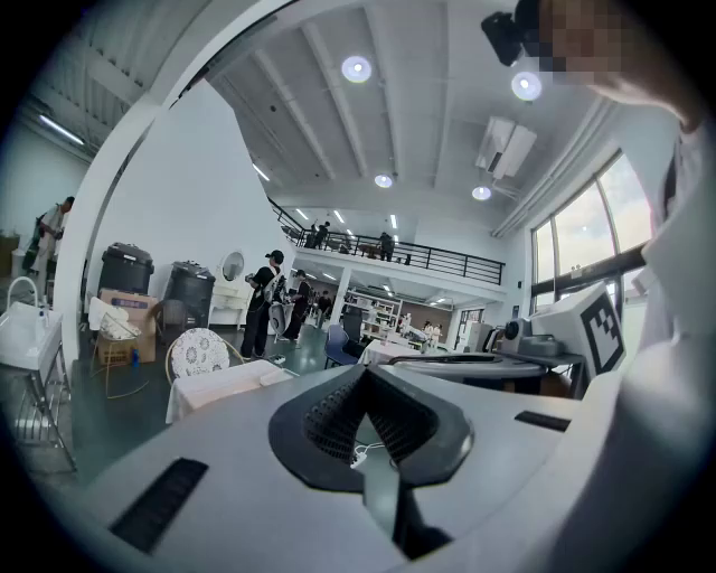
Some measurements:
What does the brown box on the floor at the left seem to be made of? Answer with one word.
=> Cardboard
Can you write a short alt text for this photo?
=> A fisheye view past a black gripper into a bright, high-ceilinged room with people, tables and a railed upper level.
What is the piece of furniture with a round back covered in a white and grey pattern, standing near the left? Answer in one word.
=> Chair
Report the depth value at the cloth-covered table at column 218, row 387. Use metres. Reply in plain English.
=> The z-distance from the camera to the cloth-covered table at column 218, row 387 is 0.56 meters.
